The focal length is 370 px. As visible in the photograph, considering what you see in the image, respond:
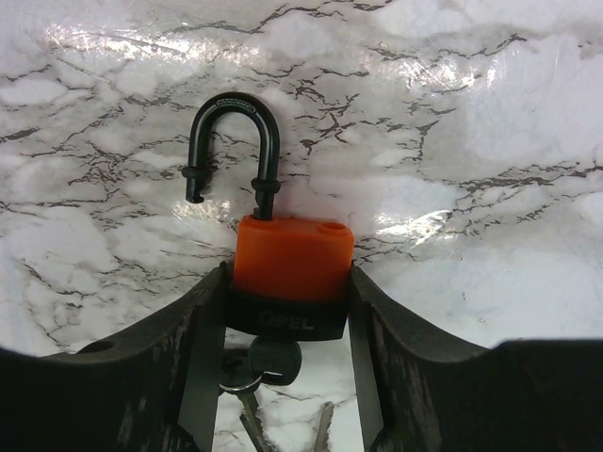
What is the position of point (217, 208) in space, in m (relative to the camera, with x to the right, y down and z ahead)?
(-0.034, -0.008, 0.144)

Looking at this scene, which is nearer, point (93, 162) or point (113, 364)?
point (113, 364)

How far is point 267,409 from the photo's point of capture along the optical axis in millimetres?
182

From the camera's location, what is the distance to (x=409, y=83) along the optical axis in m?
0.13

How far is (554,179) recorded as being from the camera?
0.450 feet

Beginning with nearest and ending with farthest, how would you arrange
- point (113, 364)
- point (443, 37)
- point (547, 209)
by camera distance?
point (113, 364)
point (443, 37)
point (547, 209)

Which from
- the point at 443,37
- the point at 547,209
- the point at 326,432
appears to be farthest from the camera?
the point at 326,432

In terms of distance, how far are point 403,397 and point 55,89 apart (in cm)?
14.6

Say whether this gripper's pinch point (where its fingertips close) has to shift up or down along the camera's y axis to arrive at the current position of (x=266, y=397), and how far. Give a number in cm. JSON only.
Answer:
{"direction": "down", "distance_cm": 6.3}

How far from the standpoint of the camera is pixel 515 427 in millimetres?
35

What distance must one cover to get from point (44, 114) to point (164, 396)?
0.379 feet

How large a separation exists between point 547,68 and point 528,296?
9.0 cm

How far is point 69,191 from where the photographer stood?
5.60 inches

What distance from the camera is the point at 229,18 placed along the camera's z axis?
0.392 feet

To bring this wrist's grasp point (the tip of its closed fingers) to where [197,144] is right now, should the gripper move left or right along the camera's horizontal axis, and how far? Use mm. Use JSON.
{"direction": "left", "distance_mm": 31}

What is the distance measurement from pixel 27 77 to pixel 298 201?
10.4 cm

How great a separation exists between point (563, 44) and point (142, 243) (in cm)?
16.8

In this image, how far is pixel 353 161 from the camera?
0.14 m

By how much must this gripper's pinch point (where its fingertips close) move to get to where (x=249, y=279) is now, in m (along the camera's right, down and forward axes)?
(-0.013, -0.001, -0.017)

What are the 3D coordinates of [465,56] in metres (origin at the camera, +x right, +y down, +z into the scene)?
(0.054, -0.057, 0.122)

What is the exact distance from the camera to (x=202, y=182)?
135 mm

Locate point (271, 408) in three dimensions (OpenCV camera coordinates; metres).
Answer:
(-0.016, 0.089, 0.182)

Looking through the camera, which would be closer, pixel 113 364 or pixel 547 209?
pixel 113 364

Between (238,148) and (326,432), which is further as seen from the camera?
(326,432)

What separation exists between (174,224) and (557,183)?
0.15 metres

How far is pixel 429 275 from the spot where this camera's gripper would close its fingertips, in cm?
5.8

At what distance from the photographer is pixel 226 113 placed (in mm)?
131
